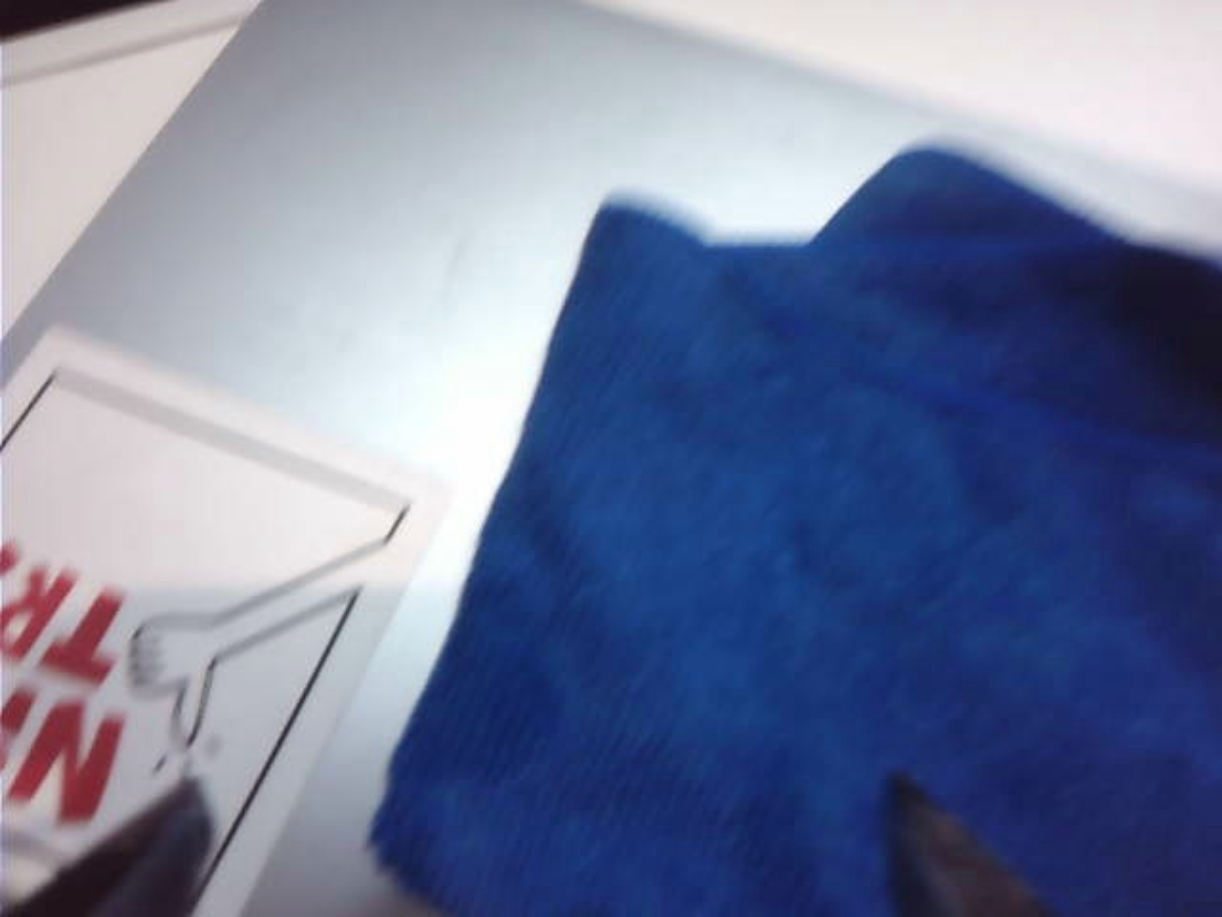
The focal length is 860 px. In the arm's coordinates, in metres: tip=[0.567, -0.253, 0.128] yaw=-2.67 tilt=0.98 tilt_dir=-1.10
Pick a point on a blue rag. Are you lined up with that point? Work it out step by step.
Blue rag: at (860, 507)
Spot straight below the gripper: (557, 832)
Error right in the image ≈ 0.048 m
Error up in the image ≈ 0.052 m
Image right, in the arm's axes = (cos(yaw), sin(yaw)) = (cos(-2.67), sin(-2.67)) = (-0.891, -0.454)
Image up, in the arm's axes = (-sin(yaw), cos(yaw)) = (0.454, -0.891)
Move = error right * image right + error up * image up = 0.048 * (-0.891, -0.454) + 0.052 * (0.454, -0.891) = (-0.019, -0.068) m
New position = tip + move = (0.567, -0.253) + (-0.019, -0.068) = (0.548, -0.321) m
Distance to move = sqrt((-0.019)^2 + (-0.068)^2) = 0.071 m
Lined up (within 0.02 m)? 0.071 >= 0.02, so no
